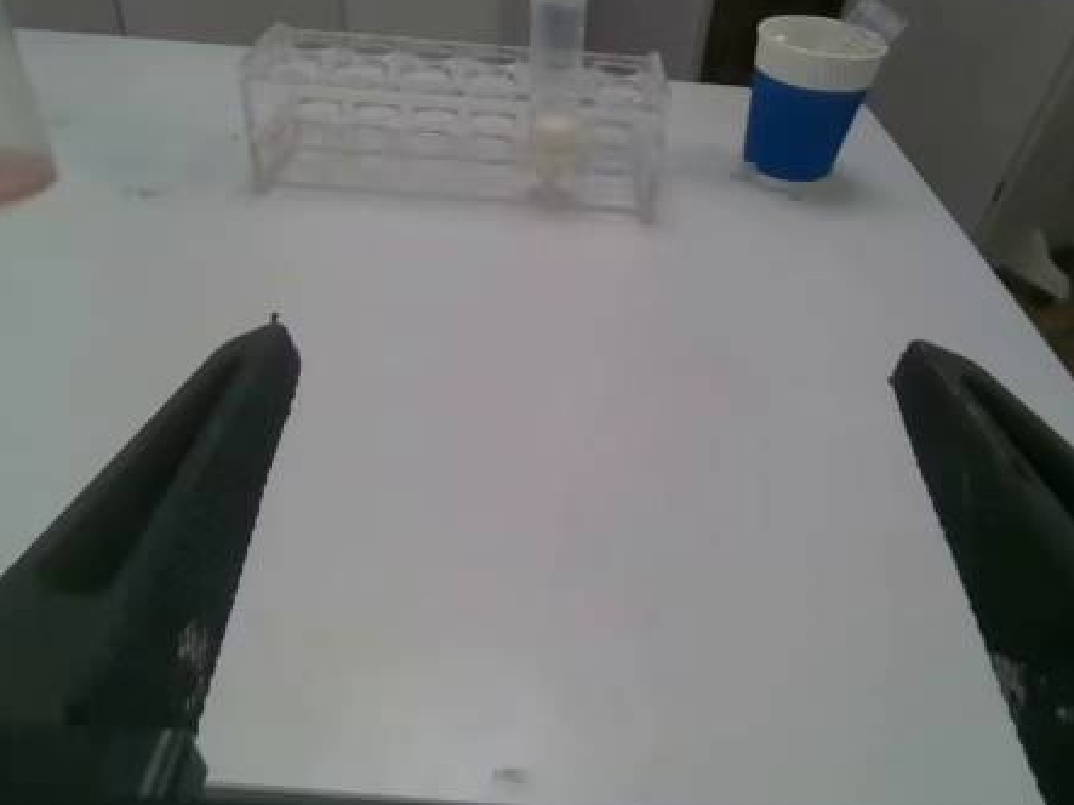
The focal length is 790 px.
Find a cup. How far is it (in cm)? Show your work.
Location: (818, 54)
Edge pixels: (802, 179), (825, 18)
Size in pixels = √((825 - 802)² + (179 - 18)²) = 163 px
Actual size ≈ 9.9 cm
Distance from the camera = focal length · actual size / size in pixels = 790 · 9.9 / 163 = 48.0 cm
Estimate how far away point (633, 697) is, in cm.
24.3
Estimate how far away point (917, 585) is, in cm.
28.2
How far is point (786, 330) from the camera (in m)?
0.39
